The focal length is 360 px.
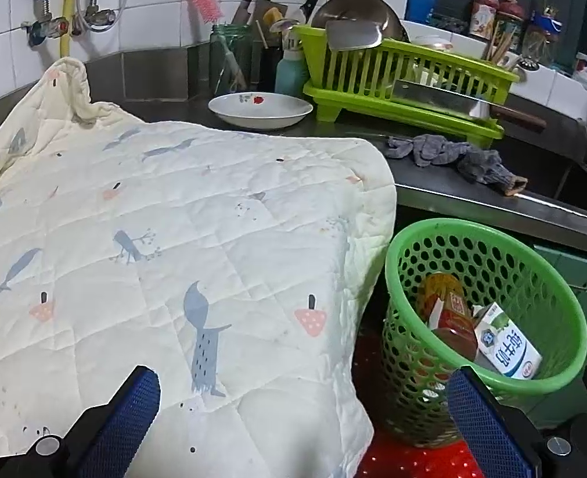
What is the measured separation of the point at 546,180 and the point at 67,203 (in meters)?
1.116

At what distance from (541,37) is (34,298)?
1.183 m

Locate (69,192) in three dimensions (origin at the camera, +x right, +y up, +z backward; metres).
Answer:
(-0.267, 0.060, -0.365)

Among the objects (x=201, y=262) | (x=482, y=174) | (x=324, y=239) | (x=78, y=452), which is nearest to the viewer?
(x=78, y=452)

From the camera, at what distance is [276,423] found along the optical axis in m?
0.184

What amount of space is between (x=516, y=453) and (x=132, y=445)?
10.2cm

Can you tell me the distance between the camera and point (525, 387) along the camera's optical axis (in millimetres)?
246

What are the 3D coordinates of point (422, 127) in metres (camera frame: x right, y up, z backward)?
(0.261, 0.231, -0.672)

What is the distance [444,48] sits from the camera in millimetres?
636

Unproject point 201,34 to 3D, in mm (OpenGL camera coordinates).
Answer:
(-213, 479, -716)

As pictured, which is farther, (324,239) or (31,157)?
(31,157)

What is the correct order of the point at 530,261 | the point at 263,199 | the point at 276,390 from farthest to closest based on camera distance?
the point at 530,261
the point at 263,199
the point at 276,390

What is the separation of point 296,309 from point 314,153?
28.5 centimetres

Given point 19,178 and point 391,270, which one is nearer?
point 391,270

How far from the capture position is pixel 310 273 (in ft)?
0.956

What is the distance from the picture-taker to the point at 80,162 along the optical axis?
431 millimetres

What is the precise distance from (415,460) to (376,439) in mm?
68

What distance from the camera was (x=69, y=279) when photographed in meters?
0.256

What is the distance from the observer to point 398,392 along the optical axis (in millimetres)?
391

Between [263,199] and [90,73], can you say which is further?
[90,73]

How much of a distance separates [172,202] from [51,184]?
193 millimetres

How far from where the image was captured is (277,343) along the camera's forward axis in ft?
0.753

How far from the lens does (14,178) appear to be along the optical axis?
395 mm
